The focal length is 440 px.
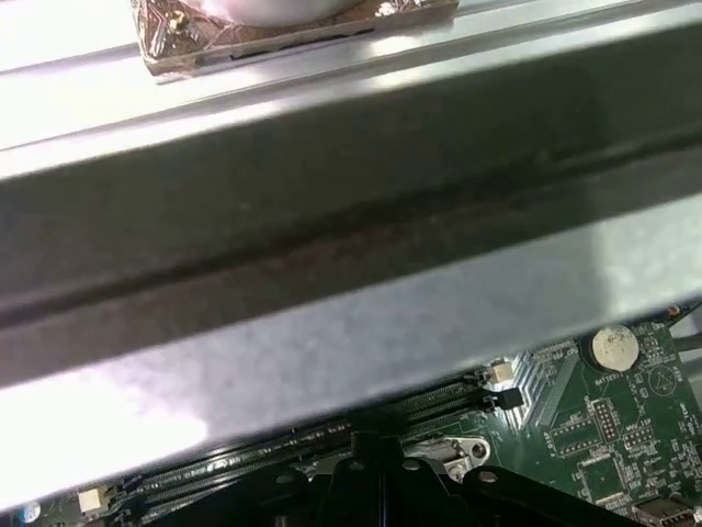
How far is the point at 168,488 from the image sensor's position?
0.162 metres

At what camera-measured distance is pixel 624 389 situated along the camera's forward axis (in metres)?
0.181

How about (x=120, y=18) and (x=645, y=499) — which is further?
(x=120, y=18)

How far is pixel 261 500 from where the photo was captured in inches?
3.77

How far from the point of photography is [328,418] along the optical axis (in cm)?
16.9

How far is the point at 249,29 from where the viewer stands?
0.689 feet

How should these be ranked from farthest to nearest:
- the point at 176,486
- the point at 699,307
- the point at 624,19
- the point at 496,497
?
the point at 624,19, the point at 699,307, the point at 176,486, the point at 496,497

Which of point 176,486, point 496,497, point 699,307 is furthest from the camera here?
point 699,307

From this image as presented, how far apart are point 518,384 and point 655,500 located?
0.071 metres

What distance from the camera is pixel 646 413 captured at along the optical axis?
180mm

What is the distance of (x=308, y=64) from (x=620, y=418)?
216 mm

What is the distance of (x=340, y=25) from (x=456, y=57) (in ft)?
0.202

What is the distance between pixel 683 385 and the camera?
183 millimetres

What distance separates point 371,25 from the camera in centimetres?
21.9

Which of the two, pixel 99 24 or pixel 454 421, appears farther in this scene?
pixel 99 24

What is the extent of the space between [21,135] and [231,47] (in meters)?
0.108

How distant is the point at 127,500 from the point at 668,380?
0.220m

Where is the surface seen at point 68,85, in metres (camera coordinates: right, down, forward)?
(-0.137, -0.089, 0.208)

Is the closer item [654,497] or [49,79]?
[654,497]

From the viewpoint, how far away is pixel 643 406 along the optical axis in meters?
0.180

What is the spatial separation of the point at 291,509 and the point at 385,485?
0.89 inches

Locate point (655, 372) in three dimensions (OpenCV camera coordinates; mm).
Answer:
(130, 44, 183)

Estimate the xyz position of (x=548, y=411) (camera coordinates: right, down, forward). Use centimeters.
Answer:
(8.1, 5.8, 17.7)
